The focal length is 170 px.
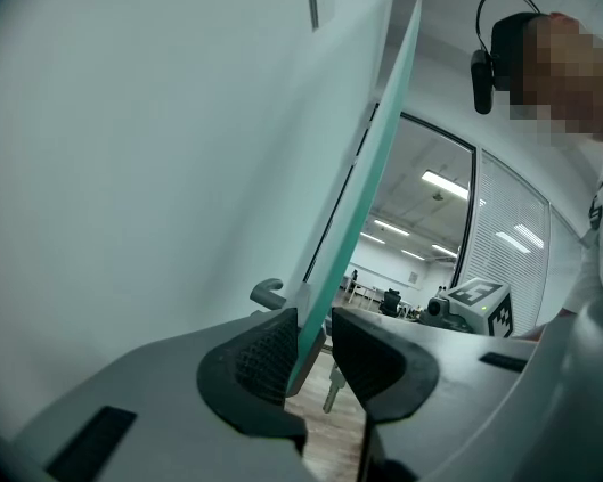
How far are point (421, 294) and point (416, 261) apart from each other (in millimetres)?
935

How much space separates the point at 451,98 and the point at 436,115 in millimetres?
356

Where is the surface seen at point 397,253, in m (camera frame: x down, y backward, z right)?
(0.357, -4.116, 2.488)

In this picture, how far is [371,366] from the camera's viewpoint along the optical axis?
0.065m

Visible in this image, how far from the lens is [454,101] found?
85.7 centimetres

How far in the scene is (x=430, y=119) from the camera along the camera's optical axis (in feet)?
2.934

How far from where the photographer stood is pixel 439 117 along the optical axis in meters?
0.881

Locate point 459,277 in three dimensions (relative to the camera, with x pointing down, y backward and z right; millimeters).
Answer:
(241, -801, 949)

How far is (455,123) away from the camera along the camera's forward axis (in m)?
0.857

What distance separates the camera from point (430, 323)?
17.6 centimetres

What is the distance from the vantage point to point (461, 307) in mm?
143

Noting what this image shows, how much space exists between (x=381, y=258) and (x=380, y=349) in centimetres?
458.8

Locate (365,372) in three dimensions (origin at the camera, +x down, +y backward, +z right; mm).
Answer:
(63, -69, 29)

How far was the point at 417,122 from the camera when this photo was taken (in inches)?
36.63

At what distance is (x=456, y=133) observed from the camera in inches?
33.74
